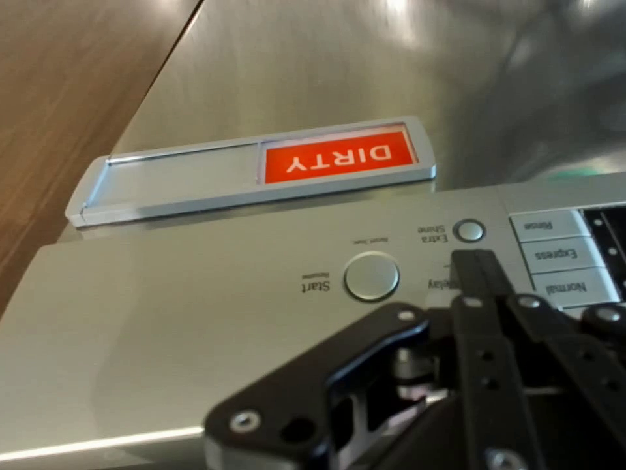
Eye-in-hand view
If I add a logo on one half, which half makes it overlap the small round Extra Shine button @ (469, 230), left or right?
right
Wiping the photo from its right edge toward its left edge, which gets reached sooner, the small round Extra Shine button @ (469, 230) or the red DIRTY sign?
the small round Extra Shine button
To crop the red DIRTY sign out of the photo while keeping the large round Start button @ (372, 277), which edge should you trim from: bottom or top?
top
In top-left-origin pixel coordinates, would checking whether the y of the large round Start button @ (372, 277) exceeds the y of the red DIRTY sign return true?
yes
